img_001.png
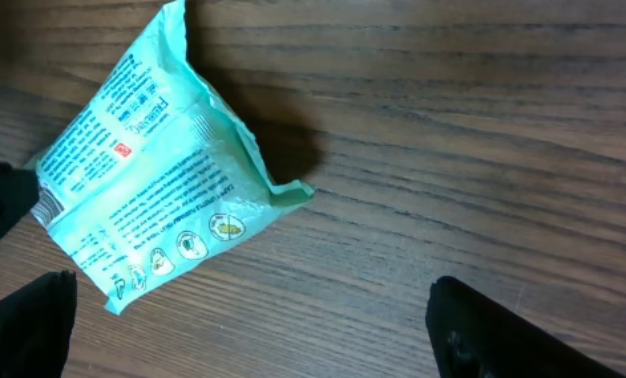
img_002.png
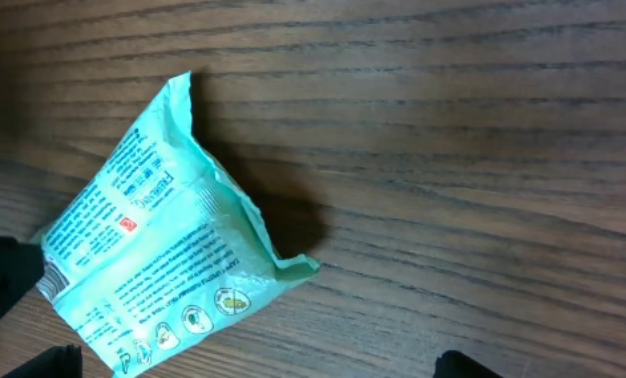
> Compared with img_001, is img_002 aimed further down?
no
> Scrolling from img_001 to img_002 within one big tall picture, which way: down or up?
up
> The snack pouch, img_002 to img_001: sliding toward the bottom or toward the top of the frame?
toward the top
